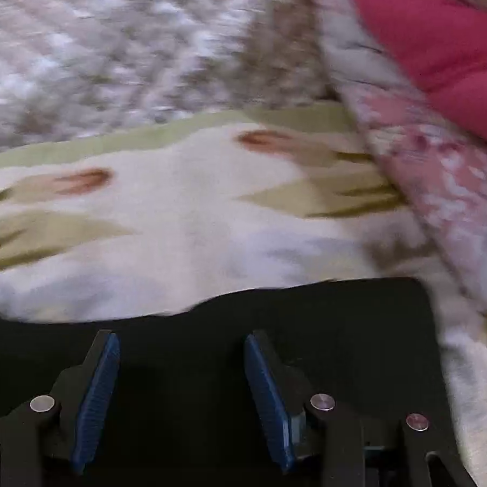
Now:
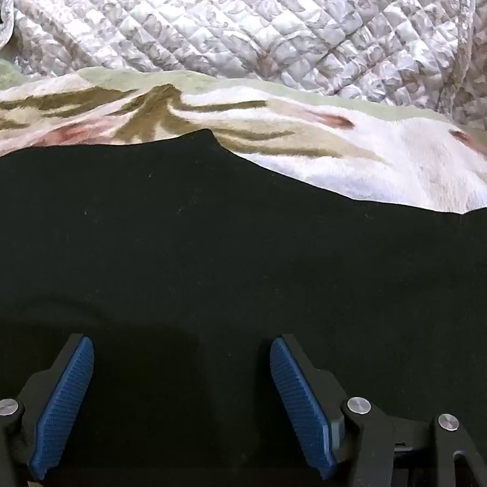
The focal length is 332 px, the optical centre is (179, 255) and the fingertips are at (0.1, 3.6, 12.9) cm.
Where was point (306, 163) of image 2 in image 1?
[27, 274]
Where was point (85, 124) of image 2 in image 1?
out of view
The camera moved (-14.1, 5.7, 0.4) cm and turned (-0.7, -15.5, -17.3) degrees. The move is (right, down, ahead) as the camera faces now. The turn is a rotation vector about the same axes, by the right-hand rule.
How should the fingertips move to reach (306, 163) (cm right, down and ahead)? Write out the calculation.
Match in image 1: (27, 274)
Lens distortion: too large to triangulate
Depth ~ 23.1 cm
Right of the camera ~ 9.6 cm
Down from the camera ~ -7.0 cm
From the fingertips = (right, down, depth) - fingertips = (9.6, -7.0, 23.1) - (0.1, 3.6, 12.9) = (9.5, -10.6, 10.2) cm
Would the fingertips close on that exact spot? no
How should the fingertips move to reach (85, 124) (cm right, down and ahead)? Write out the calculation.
Match in image 1: out of view, so can't triangulate
Depth ~ 30.8 cm
Right of the camera ~ -9.5 cm
Down from the camera ~ -13.3 cm
From the fingertips = (right, down, depth) - fingertips = (-9.5, -13.3, 30.8) - (0.1, 3.6, 12.9) = (-9.6, -16.9, 17.9) cm
Would the fingertips close on that exact spot? no
